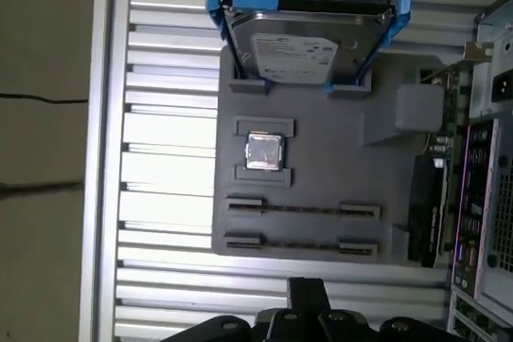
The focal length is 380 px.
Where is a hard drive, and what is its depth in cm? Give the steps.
Location: (302, 34)
Endpoints: (217, 25), (391, 38)
Apparent size = sqrt((391 - 217)^2 + (38 - 25)^2) = 174 px
True size: about 11.1 cm
Distance from the camera = focal length * true size / apparent size = 380 * 11.1 / 174 = 24.2 cm
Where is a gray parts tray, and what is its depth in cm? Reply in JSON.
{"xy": [333, 203], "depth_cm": 36.7}
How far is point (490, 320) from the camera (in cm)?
29.8
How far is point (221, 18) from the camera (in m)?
0.23
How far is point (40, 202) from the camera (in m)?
1.17
